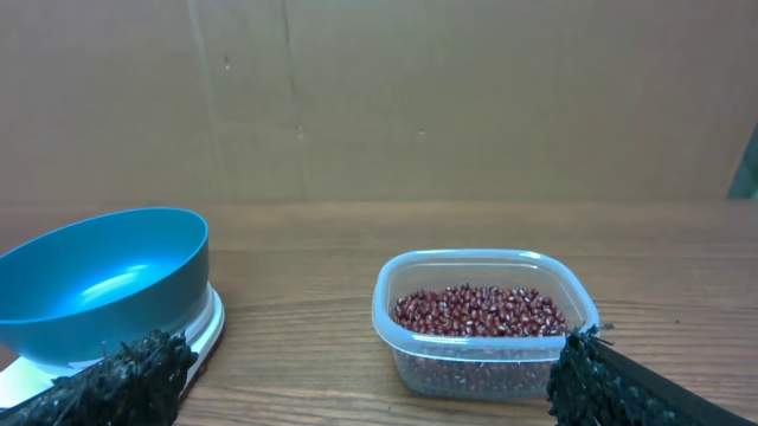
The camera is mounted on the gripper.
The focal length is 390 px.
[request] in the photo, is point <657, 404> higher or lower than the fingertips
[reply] Point <657, 404> is lower in the photo.
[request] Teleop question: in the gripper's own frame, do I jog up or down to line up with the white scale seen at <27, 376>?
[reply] You'd move down.
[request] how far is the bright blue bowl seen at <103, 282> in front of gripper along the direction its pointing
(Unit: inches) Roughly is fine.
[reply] Approx. 9 in.
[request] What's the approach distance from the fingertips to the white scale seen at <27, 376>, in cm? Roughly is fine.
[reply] 15 cm more.
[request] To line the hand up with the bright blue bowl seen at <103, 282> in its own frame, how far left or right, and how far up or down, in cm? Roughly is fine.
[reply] Move 27 cm left and 15 cm down.
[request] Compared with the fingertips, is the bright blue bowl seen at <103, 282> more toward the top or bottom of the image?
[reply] The bright blue bowl seen at <103, 282> is closer to the top edge than the fingertips.
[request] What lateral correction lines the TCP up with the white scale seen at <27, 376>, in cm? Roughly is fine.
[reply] About 28 cm left.
